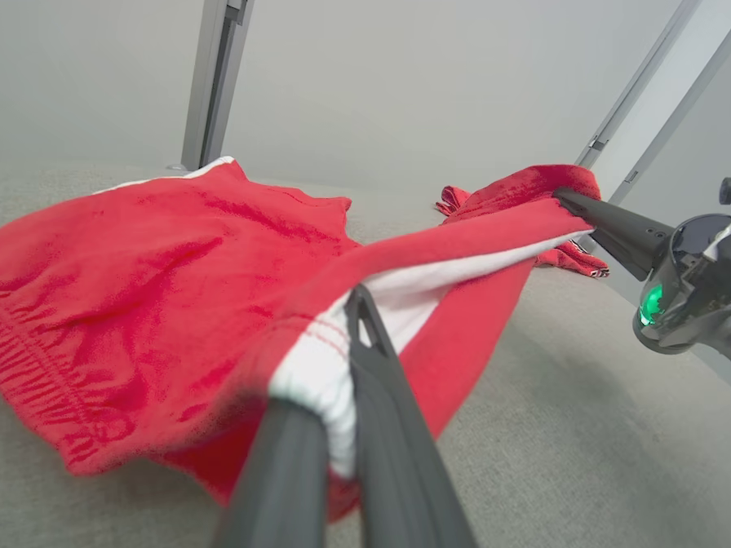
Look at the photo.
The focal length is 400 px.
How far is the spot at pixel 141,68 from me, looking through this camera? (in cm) It's roughly 52.5 cm from the lens.
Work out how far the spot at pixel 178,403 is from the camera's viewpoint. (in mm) Somewhere near 165 mm.
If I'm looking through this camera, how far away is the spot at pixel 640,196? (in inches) The depth is 43.2 in.
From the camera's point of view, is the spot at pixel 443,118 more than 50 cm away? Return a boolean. true
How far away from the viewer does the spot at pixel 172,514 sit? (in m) That's 0.139 m.
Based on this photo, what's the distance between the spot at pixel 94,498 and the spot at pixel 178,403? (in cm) About 4.3 cm, straight-line.
